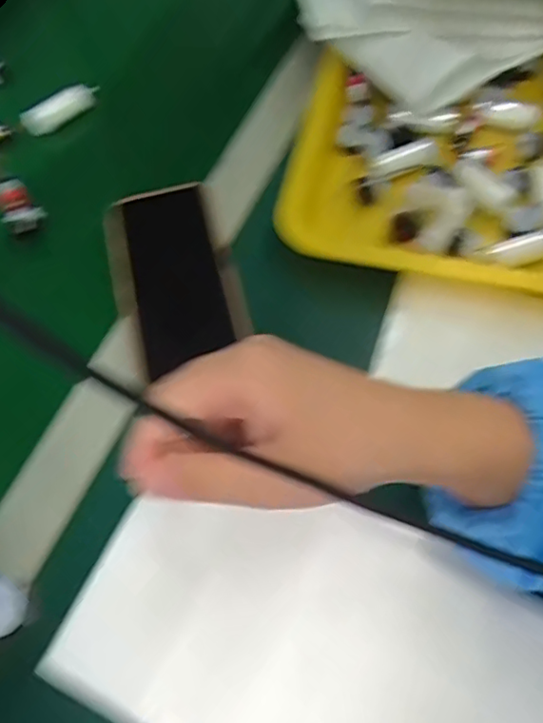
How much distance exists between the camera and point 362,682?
1.072 ft

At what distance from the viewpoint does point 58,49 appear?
33.57 inches

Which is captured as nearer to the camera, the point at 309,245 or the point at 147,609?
the point at 147,609

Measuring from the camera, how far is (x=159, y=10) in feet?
2.73

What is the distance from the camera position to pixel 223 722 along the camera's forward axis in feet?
1.05

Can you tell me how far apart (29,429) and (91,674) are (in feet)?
0.71

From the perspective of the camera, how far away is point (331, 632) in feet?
1.10

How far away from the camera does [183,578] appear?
34.3 cm

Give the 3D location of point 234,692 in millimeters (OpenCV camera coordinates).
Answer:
(-19, 173, 326)

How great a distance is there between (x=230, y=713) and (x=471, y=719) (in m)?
0.12

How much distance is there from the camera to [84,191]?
580mm

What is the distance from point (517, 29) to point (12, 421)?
1.643ft

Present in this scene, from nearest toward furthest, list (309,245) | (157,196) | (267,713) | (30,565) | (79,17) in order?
(267,713)
(30,565)
(309,245)
(157,196)
(79,17)

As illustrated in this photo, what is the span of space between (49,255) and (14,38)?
565mm

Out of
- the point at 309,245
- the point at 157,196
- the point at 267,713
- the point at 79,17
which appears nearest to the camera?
the point at 267,713

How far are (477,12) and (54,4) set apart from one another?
26.54 inches

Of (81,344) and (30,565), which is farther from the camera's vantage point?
(81,344)

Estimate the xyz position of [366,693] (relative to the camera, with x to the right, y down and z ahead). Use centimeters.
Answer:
(5.0, 17.4, 32.5)

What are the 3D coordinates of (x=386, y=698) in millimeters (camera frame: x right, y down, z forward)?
(60, 176, 324)

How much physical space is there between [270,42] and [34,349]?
20.25 inches

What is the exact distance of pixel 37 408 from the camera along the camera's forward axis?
483 millimetres

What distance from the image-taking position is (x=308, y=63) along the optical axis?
483 millimetres
